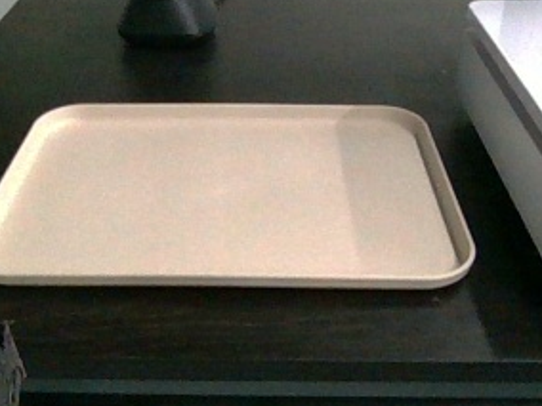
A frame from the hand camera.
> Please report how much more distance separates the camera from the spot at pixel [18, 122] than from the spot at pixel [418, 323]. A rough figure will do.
approx. 20cm
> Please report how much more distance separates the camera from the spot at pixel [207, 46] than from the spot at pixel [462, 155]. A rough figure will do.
approx. 19cm
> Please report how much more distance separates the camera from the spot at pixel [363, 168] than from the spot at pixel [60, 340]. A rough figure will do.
approx. 14cm
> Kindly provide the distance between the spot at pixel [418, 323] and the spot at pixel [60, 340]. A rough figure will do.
approx. 19cm
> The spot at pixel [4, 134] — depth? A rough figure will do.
approx. 60cm
